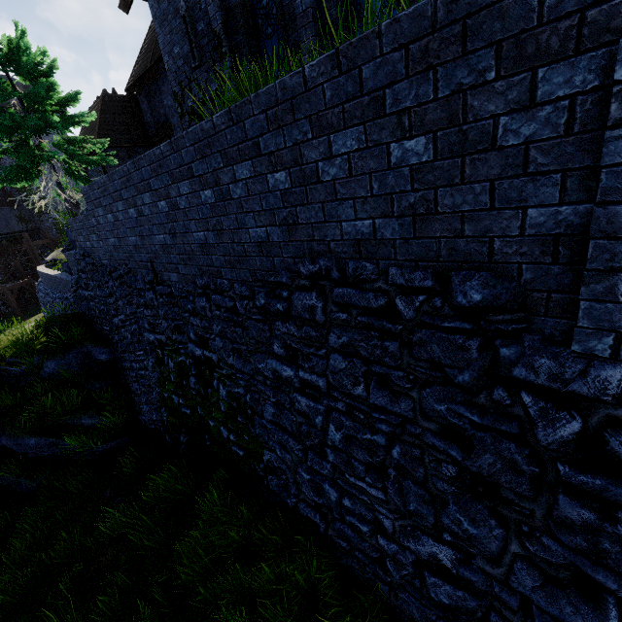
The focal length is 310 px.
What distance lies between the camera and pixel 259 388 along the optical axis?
4785 mm

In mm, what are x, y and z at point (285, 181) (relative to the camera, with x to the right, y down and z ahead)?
(-272, -1372, 3289)

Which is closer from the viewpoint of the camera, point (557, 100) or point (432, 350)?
point (557, 100)

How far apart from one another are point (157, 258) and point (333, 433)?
4999 millimetres

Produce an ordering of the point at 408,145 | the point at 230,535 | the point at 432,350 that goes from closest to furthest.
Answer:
the point at 408,145, the point at 432,350, the point at 230,535

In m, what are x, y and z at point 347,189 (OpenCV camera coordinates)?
(0.33, -1.11, 2.83)

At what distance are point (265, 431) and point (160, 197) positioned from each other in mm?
4261

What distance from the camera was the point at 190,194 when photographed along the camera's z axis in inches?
182

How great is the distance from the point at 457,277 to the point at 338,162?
1.44m

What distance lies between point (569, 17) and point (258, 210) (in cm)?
293

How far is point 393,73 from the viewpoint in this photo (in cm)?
222

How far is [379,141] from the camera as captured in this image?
2.47 meters

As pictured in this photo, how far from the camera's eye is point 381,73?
7.47 feet

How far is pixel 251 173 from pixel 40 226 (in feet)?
157

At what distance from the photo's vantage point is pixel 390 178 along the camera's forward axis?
2.53 meters

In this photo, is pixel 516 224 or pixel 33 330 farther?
pixel 33 330

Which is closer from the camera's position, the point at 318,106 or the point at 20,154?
the point at 318,106

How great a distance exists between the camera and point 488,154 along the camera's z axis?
2035 millimetres

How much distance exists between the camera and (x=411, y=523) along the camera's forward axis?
3.25 meters

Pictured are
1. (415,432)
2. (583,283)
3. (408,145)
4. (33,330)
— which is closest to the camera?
(583,283)

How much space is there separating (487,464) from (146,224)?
659cm

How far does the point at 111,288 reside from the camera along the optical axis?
29.8 ft

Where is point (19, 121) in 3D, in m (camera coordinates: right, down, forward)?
(-10.47, -6.80, 11.19)
